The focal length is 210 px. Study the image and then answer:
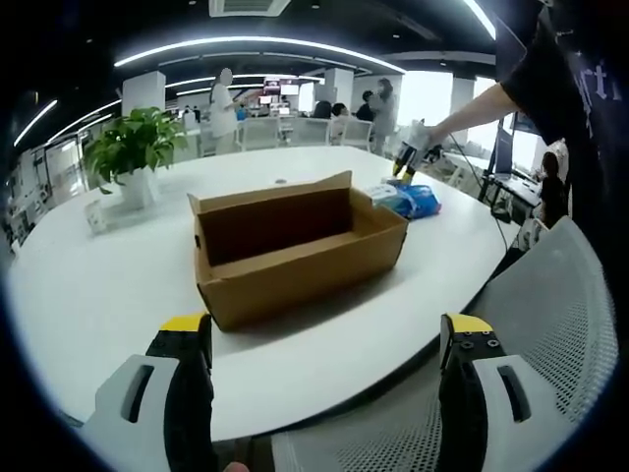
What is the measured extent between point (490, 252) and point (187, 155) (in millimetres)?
3494

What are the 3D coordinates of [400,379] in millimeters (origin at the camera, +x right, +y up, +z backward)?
(97, -189, -197)

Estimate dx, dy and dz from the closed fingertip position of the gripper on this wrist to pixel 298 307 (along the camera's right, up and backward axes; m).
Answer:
(-0.031, -0.054, -0.138)

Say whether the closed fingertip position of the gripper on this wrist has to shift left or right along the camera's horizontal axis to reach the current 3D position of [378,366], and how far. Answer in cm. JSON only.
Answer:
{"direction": "right", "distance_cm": 6.7}

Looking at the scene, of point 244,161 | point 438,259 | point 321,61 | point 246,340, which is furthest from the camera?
point 321,61

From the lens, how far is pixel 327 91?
343.2cm

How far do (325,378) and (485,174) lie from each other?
1138 millimetres

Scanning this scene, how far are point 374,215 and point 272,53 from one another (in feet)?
19.41

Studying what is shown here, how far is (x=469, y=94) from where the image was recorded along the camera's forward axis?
10.679 feet

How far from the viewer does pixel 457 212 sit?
1.855 feet

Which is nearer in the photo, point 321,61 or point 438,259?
point 438,259

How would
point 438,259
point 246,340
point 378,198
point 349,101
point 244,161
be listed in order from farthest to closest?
1. point 349,101
2. point 244,161
3. point 378,198
4. point 438,259
5. point 246,340

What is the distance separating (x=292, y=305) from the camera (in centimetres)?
25.4

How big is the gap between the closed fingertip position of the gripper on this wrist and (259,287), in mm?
109

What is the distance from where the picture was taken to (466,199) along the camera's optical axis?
0.69 m

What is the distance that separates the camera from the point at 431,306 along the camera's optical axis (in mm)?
271

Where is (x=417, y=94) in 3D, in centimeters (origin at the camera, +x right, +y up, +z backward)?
(254.0, 360.6, -435.7)

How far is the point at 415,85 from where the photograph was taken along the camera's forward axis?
4290mm

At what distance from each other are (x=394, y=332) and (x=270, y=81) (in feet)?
12.55

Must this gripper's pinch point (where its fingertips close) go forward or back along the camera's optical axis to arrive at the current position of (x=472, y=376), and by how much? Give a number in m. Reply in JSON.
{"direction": "back", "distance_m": 0.077}

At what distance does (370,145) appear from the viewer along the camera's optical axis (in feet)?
9.85

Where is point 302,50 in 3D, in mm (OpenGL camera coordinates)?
(-548, 4641, -3940)

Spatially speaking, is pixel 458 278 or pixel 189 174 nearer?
pixel 458 278

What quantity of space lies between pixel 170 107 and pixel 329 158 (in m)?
6.83

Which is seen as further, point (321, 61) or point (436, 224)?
point (321, 61)

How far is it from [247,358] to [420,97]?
6122 millimetres

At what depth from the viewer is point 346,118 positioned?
105.08 inches
